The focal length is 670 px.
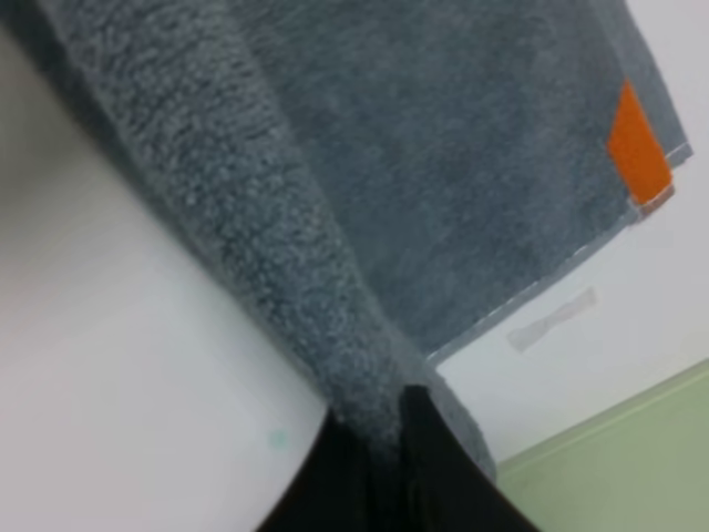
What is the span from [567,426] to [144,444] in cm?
17.5

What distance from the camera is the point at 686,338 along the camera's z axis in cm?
29.1

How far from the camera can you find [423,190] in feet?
0.833

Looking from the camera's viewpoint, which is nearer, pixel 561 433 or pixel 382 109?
pixel 382 109

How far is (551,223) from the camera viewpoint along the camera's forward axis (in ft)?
0.875

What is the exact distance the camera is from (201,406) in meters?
0.264

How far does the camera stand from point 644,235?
0.276 m

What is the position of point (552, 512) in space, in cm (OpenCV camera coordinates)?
(8.6, 10.9, 30.2)

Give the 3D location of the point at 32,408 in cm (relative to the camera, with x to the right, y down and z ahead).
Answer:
(-12.0, 5.3, 25.3)

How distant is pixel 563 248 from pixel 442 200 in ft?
0.181

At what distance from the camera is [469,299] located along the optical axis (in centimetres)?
26.8

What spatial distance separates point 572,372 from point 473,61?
135 millimetres

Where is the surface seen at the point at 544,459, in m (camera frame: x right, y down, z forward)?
(0.081, 0.083, 0.294)

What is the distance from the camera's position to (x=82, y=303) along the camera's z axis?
0.247 metres

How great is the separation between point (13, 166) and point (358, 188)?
4.68 inches

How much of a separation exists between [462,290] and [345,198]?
0.198ft

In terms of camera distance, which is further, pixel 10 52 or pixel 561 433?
pixel 561 433

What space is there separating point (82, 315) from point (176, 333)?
3.4 centimetres

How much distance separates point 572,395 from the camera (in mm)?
289

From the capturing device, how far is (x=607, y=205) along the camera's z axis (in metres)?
0.269
